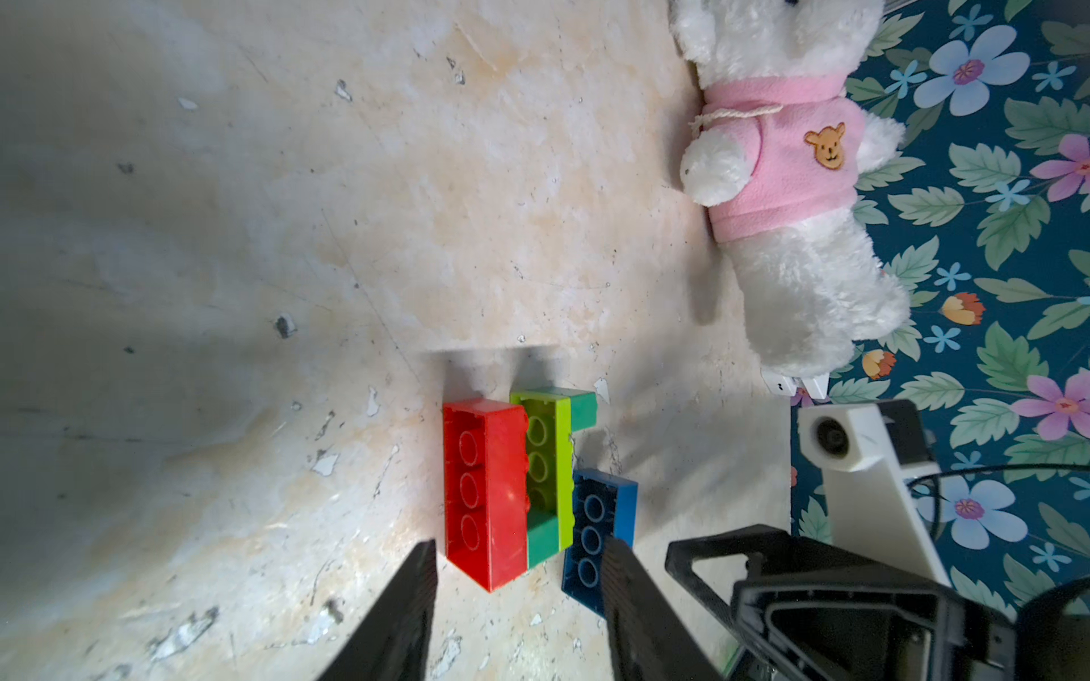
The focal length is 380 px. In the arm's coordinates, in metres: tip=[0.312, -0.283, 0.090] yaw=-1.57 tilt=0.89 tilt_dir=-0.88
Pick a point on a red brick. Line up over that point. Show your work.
Red brick: at (486, 488)
Spot straight below the gripper: (394, 488)
Offset right in the picture ≈ 0.022 m
Offset up in the picture ≈ 0.002 m
Picture right, in the arm's axes = (cos(yaw), sin(yaw)) = (cos(-1.57), sin(-1.57)) = (0.001, -1.000)
Picture up, in the arm's axes = (-sin(yaw), cos(yaw)) = (1.000, 0.001)
Move = offset right * picture right + offset up * picture up = 0.022 * (0.001, -1.000) + 0.002 * (1.000, 0.001) = (0.002, -0.022) m
New position = tip + move = (0.312, -0.283) + (0.002, -0.022) = (0.314, -0.305) m
Length of the move = sqrt(0.002^2 + (-0.022)^2) = 0.022 m
Lined up before moving (within 0.02 m)? 0.022 >= 0.02, so no
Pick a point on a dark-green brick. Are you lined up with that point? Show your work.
Dark-green brick: at (542, 532)
Spot straight below the gripper: (394, 488)
Offset right in the picture ≈ 0.052 m
Offset up in the picture ≈ -0.022 m
Picture right, in the arm's axes = (cos(yaw), sin(yaw)) = (cos(-1.57), sin(-1.57)) = (0.001, -1.000)
Picture up, in the arm's axes = (-sin(yaw), cos(yaw)) = (1.000, 0.001)
Move = offset right * picture right + offset up * picture up = 0.052 * (0.001, -1.000) + (-0.022) * (1.000, 0.001) = (-0.022, -0.052) m
New position = tip + move = (0.312, -0.283) + (-0.022, -0.052) = (0.290, -0.335) m
Length of the move = sqrt((-0.022)^2 + (-0.052)^2) = 0.056 m
Lined up (within 0.02 m)? 0.056 >= 0.02, so no
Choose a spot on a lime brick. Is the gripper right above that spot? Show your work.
Lime brick: at (549, 459)
Spot straight below the gripper: (394, 488)
Offset right in the picture ≈ 0.061 m
Offset up in the picture ≈ 0.005 m
Picture right, in the arm's axes = (cos(yaw), sin(yaw)) = (cos(-1.57), sin(-1.57)) = (0.001, -1.000)
Picture up, in the arm's axes = (-sin(yaw), cos(yaw)) = (1.000, 0.001)
Move = offset right * picture right + offset up * picture up = 0.061 * (0.001, -1.000) + 0.005 * (1.000, 0.001) = (0.005, -0.061) m
New position = tip + move = (0.312, -0.283) + (0.005, -0.061) = (0.317, -0.344) m
Length of the move = sqrt(0.005^2 + (-0.061)^2) = 0.061 m
Lined up (within 0.02 m)? 0.061 >= 0.02, so no
